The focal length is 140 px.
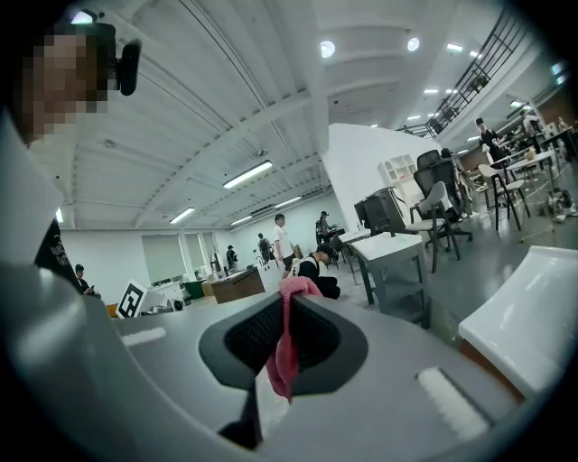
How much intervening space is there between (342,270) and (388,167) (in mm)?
3006

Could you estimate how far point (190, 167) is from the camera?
2.015m

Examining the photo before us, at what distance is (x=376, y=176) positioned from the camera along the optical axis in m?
3.025

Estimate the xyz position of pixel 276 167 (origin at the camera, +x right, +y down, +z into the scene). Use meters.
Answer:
(-0.304, -1.411, 3.167)

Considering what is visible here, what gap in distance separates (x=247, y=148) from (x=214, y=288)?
2.517 meters

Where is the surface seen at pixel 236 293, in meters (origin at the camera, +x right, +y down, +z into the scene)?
(-0.804, 1.042, 1.858)

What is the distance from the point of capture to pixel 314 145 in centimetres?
276.9

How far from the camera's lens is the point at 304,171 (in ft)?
12.254

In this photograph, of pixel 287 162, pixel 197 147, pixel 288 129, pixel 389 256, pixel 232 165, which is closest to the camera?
pixel 389 256

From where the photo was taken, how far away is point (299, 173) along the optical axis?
3.731 meters

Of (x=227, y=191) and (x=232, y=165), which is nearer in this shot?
(x=232, y=165)

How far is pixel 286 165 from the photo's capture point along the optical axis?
3210 mm

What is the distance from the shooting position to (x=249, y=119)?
1.676m

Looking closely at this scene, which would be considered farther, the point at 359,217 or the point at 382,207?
the point at 359,217

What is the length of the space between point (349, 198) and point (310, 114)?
1.886 m

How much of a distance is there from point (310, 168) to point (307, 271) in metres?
2.995

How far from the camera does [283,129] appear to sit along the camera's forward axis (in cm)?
209.8

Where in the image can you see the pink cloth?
[282,356]
